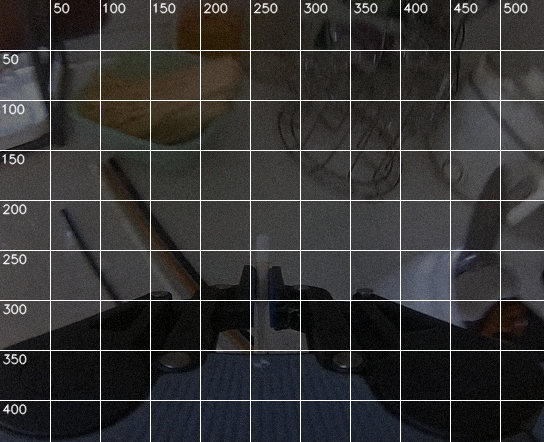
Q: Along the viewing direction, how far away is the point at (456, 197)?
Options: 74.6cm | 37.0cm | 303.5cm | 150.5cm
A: 37.0cm
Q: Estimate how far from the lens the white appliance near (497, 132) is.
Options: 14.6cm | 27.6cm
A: 27.6cm
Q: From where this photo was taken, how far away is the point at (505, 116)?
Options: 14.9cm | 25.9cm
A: 25.9cm
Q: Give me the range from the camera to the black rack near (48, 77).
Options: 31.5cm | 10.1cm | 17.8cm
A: 17.8cm
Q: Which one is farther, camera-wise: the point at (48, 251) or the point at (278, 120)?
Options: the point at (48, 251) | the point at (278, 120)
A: the point at (278, 120)
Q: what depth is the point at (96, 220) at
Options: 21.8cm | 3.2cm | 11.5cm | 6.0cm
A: 21.8cm
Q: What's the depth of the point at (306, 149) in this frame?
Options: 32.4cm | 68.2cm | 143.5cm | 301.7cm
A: 32.4cm
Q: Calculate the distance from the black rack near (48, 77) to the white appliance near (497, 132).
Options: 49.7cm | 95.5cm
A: 49.7cm
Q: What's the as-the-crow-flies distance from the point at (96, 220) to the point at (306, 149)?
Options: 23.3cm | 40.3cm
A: 23.3cm
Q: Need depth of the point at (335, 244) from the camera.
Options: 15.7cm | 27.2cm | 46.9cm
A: 27.2cm
